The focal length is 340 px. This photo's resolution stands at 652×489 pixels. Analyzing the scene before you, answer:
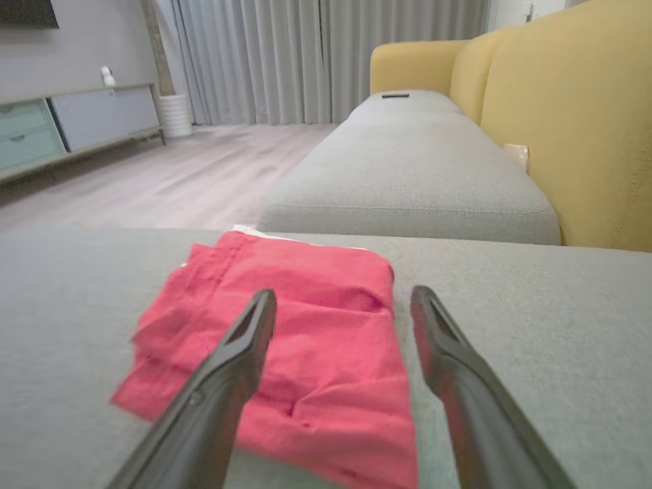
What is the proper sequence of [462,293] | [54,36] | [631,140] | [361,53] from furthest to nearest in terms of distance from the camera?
[361,53] > [54,36] > [631,140] > [462,293]

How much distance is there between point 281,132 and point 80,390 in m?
3.343

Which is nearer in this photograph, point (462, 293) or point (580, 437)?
point (580, 437)

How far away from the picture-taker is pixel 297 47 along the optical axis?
136.51 inches

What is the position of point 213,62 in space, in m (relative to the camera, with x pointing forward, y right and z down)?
(3.703, -1.181, -1.908)

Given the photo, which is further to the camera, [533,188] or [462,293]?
[533,188]

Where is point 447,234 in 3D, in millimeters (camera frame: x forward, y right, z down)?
(571, 209, -16)

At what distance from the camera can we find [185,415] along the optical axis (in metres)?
0.065

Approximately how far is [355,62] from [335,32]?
0.322 m

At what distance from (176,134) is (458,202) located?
3.312 metres

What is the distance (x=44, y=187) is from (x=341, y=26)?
2816 mm

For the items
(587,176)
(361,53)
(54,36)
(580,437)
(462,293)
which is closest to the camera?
(580,437)

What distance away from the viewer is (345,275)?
0.230 m

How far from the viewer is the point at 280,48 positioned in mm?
3495

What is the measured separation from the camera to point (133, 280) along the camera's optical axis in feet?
1.083

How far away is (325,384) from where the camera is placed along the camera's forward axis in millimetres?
155

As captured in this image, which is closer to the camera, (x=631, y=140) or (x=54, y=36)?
(x=631, y=140)

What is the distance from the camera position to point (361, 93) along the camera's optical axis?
3533 mm

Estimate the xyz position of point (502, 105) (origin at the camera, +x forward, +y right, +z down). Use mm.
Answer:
(1092, 573, -449)

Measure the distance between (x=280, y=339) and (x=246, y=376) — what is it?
0.110 meters

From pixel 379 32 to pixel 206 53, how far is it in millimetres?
1801

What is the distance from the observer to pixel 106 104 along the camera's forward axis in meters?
2.416

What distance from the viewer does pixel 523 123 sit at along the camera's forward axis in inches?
34.09
